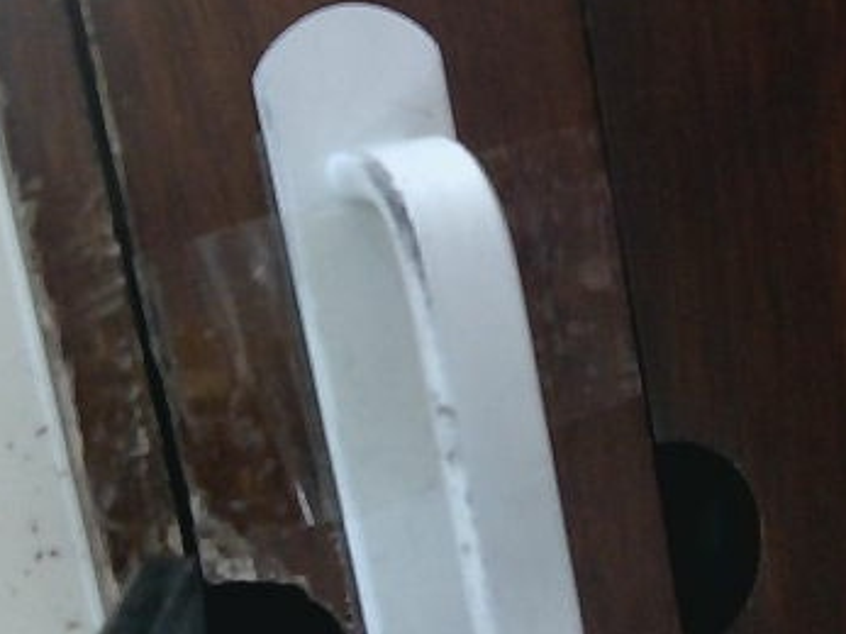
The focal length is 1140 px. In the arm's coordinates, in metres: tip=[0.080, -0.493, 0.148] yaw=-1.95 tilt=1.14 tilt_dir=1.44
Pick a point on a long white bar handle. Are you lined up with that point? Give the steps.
Long white bar handle: pixel (396, 230)
Spot straight below the gripper: (543, 557)
Offset right in the image ≈ -0.017 m
Offset up in the image ≈ 0.045 m
Image right, in the arm's axes = (cos(yaw), sin(yaw)) = (cos(-1.95), sin(-1.95)) = (-0.370, -0.929)
Image up, in the arm's axes = (-sin(yaw), cos(yaw)) = (0.929, -0.370)
Move = offset right × image right + offset up × image up = -0.017 × (-0.370, -0.929) + 0.045 × (0.929, -0.370) = (0.048, -0.001) m
Target = tip + move = (0.080, -0.493) + (0.048, -0.001) = (0.128, -0.494) m
Distance to move = √(0.048² + (-0.001)²) = 0.048 m
Lined up (within 0.02 m)? 0.048 ≥ 0.02, so no
